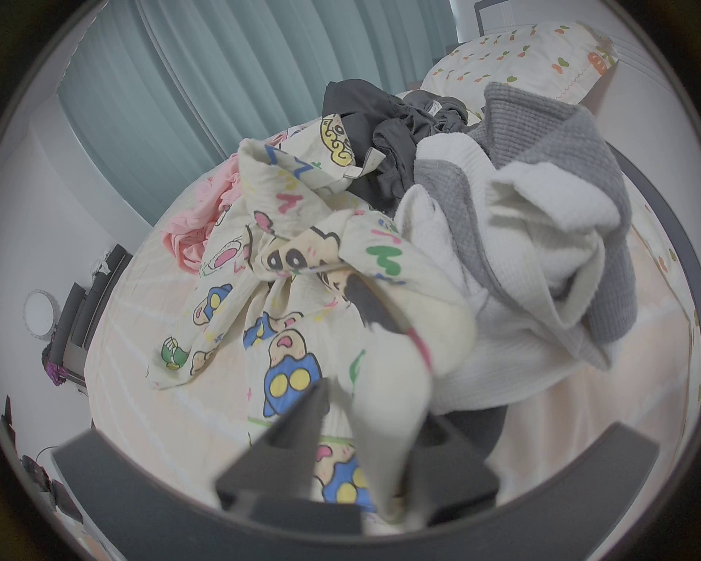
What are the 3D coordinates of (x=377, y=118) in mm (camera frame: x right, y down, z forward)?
(31, -185, 175)

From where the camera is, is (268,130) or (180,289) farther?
(268,130)

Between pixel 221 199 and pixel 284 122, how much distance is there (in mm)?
1212

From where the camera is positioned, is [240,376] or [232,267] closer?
[240,376]

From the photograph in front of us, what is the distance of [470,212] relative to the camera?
8.8cm

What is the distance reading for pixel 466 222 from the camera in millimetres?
89

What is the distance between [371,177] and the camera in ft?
0.460

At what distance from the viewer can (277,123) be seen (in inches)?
37.76

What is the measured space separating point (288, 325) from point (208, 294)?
10.5 centimetres

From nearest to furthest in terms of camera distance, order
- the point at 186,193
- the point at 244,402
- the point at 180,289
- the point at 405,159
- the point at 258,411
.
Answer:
1. the point at 258,411
2. the point at 244,402
3. the point at 405,159
4. the point at 180,289
5. the point at 186,193

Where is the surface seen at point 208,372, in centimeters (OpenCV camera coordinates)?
(-13.5, 8.8, 14.3)

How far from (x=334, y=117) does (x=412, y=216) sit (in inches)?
3.93

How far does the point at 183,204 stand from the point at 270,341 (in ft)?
3.406

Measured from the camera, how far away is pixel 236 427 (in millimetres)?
109

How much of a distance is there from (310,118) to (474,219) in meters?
1.348

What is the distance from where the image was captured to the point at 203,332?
5.61 inches

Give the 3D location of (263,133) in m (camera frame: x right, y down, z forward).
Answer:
(-0.583, -0.993, 1.007)

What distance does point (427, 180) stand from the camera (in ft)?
0.356

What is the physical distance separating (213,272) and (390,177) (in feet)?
0.622

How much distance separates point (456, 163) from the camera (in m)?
0.090

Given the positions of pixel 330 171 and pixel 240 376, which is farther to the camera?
pixel 240 376

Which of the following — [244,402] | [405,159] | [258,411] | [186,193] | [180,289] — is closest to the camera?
[258,411]

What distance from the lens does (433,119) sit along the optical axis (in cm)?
16.8
